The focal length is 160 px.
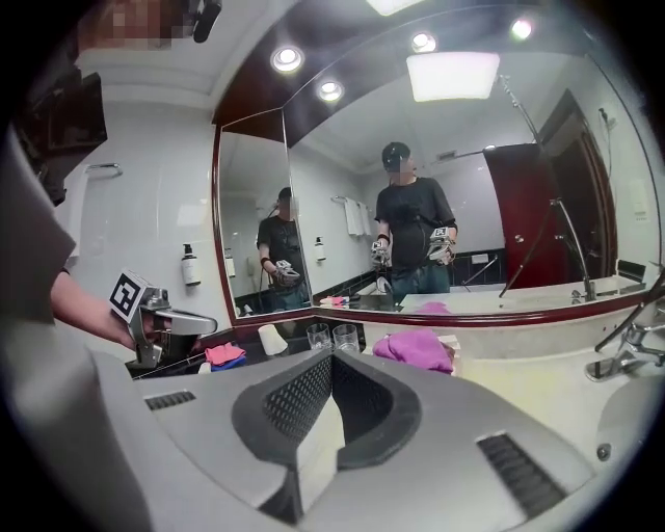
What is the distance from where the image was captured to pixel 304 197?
3.509 ft

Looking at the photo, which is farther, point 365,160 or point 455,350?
point 365,160

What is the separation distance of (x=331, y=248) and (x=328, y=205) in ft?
1.265

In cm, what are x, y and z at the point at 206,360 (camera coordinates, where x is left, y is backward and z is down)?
(48.7, -44.4, 34.6)

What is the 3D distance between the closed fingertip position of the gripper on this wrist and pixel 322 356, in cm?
1.3

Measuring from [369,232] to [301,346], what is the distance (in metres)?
1.432

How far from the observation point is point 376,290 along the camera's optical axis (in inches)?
64.97

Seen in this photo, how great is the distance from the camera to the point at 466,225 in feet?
5.711

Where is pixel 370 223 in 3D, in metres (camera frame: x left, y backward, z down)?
(-0.416, -1.746, -0.523)

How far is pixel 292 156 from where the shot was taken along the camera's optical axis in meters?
1.003

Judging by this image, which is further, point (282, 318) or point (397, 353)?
point (282, 318)

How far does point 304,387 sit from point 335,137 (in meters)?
1.672

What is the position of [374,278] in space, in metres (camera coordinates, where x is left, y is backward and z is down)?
(-0.482, -1.840, 0.121)

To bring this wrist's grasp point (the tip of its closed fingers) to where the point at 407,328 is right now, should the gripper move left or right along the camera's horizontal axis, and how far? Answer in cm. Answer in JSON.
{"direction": "right", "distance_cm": 21.1}

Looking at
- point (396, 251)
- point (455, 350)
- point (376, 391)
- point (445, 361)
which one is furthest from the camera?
point (396, 251)

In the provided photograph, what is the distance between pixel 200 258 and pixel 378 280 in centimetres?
142.8

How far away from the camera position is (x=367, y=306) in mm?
932

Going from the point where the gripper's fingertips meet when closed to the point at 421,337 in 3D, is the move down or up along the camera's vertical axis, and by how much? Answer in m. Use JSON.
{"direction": "down", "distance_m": 0.107}

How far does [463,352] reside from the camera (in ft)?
1.021

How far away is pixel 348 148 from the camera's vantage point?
1.358 meters

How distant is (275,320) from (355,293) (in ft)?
3.162

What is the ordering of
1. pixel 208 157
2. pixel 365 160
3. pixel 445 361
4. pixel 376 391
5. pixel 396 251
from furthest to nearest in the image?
1. pixel 365 160
2. pixel 396 251
3. pixel 208 157
4. pixel 445 361
5. pixel 376 391

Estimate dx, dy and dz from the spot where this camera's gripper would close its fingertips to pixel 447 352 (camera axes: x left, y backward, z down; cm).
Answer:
(-24.9, -16.2, 12.7)

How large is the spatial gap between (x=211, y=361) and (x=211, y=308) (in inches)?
8.97

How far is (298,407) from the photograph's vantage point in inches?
2.58

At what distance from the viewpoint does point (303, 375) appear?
7.2cm

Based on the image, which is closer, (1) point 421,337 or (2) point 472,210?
(1) point 421,337
